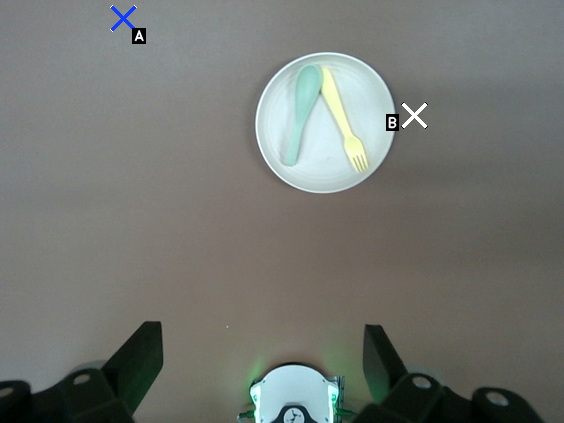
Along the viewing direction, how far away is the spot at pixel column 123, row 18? 46.2 centimetres
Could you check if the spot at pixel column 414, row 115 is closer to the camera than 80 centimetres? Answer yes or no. Yes
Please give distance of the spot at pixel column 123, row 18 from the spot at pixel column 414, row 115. 43.2 centimetres
